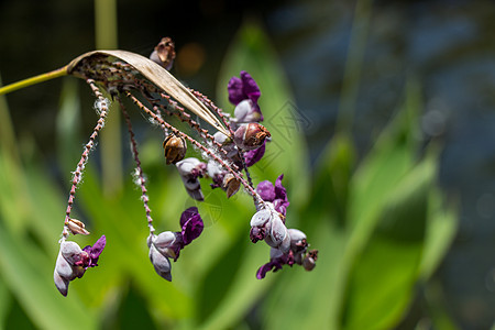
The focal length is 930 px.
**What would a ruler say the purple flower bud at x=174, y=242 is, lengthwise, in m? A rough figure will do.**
0.02

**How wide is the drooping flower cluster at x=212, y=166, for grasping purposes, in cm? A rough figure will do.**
9

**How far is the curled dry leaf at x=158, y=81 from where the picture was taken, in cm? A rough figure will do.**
27

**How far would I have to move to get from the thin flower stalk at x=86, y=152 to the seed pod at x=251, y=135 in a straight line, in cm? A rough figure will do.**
5

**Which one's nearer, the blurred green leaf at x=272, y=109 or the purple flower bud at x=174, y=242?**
purple flower bud

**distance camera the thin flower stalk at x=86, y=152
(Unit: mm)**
265

